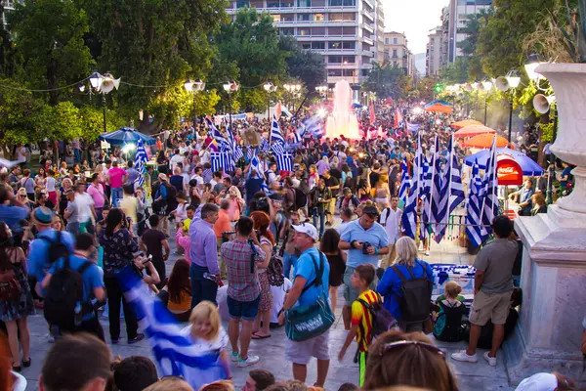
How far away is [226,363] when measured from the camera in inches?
211

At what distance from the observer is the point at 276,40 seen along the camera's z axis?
55531 mm

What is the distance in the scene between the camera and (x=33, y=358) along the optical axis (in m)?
7.23

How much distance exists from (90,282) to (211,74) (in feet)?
120

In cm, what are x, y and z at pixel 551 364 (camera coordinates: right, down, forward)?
(242, 158, 624)

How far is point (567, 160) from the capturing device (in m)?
6.47

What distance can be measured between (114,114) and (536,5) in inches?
697

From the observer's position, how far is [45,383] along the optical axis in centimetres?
300

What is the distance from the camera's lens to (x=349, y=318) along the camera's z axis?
7.12 metres

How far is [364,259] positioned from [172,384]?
486 centimetres

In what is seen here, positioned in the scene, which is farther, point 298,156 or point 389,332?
point 298,156

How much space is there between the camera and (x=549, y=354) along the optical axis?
6266mm

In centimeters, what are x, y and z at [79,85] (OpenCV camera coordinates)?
(-907, -467, 2836)

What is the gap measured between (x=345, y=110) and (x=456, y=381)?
132 ft

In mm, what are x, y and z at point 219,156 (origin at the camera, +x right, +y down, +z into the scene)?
(-1965, -1028, 17781)

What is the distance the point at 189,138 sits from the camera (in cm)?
3522

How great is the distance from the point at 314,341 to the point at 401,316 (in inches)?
32.6

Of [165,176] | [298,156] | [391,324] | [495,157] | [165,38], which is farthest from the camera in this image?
[165,38]

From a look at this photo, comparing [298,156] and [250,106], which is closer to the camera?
[298,156]

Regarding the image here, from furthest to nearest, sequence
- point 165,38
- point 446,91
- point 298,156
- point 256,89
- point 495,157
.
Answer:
point 446,91 > point 256,89 > point 165,38 > point 298,156 > point 495,157

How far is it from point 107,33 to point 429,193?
2264 cm

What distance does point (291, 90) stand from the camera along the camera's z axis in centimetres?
5072

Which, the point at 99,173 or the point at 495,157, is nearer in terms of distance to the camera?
the point at 495,157
